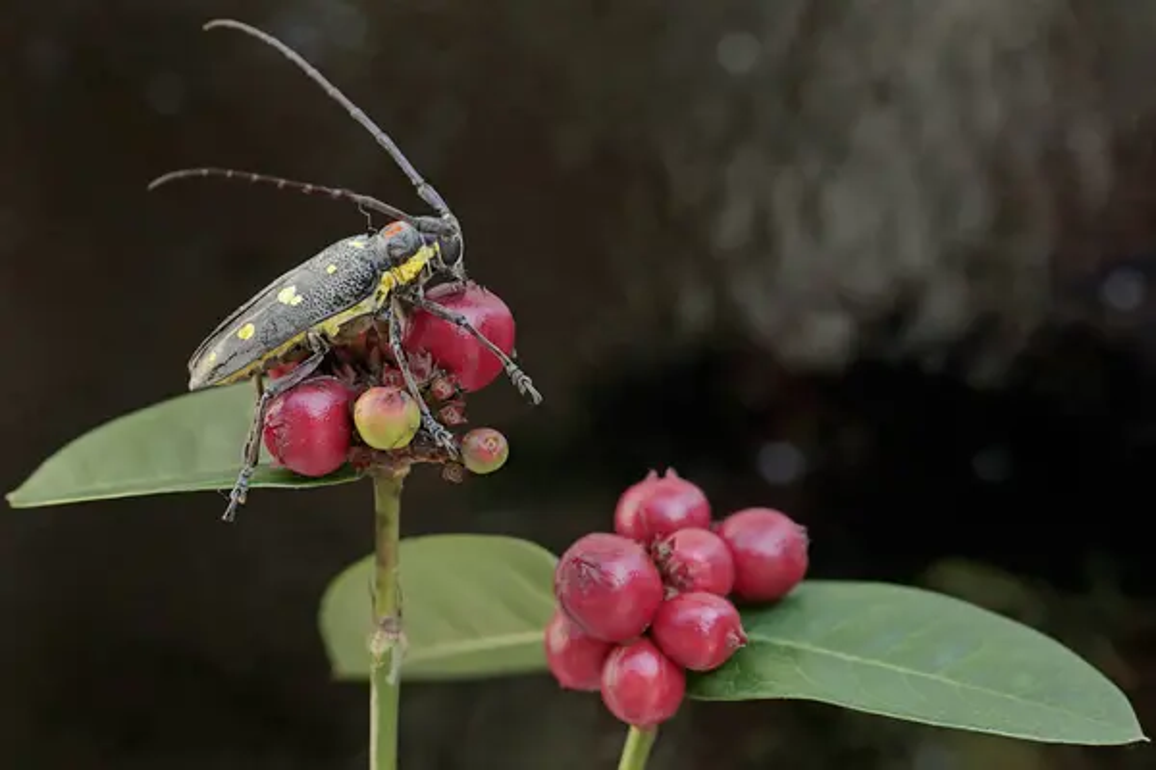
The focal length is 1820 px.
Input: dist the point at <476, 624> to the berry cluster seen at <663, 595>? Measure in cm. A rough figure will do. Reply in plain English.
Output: About 3 cm apart.
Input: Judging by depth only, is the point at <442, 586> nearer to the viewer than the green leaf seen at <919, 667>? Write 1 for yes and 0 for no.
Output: 0
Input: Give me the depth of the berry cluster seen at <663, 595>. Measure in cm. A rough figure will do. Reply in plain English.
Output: Around 12 cm.
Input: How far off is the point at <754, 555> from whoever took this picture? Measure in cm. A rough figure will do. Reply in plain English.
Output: Somewhere near 13 cm.
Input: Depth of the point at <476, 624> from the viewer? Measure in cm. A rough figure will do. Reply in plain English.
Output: Estimated at 15 cm.
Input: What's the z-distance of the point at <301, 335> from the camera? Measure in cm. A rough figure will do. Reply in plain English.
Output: Looks like 11 cm.
